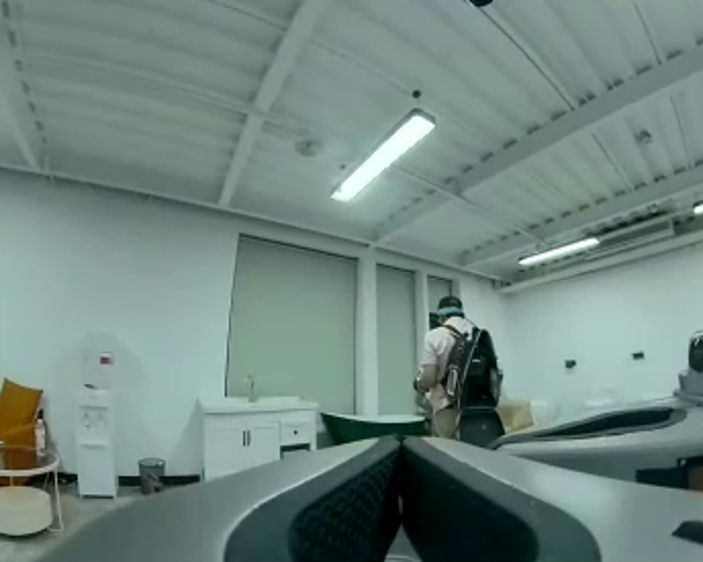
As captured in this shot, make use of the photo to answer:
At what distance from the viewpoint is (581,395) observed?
4351 mm

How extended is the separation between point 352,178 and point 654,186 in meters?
3.572

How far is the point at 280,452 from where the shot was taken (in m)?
2.703

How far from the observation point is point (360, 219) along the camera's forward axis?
413.1cm

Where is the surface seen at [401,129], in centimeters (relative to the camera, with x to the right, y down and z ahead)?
(32.4, -104.8, 199.2)

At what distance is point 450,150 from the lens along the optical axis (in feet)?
8.841

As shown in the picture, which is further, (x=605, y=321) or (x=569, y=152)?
(x=605, y=321)

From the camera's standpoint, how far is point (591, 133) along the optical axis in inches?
85.34

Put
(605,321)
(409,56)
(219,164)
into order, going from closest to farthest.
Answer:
1. (409,56)
2. (219,164)
3. (605,321)

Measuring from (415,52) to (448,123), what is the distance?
758mm

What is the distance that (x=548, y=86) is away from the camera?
1826 mm

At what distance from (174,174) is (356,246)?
8.264ft

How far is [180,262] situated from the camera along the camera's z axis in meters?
3.204

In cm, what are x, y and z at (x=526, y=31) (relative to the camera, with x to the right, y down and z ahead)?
(104.0, -160.5, 145.1)

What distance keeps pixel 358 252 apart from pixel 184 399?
2.910 m

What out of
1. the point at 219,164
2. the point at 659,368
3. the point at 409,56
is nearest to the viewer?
the point at 409,56

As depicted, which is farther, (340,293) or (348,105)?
(340,293)

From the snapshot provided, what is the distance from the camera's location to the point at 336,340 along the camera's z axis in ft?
13.330

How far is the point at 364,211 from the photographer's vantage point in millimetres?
3899

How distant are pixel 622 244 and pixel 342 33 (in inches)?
185.52

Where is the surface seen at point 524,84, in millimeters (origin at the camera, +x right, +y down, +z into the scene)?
(1237, -1493, 1862)

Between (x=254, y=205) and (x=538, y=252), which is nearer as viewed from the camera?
(x=254, y=205)

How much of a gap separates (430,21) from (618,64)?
1411 mm
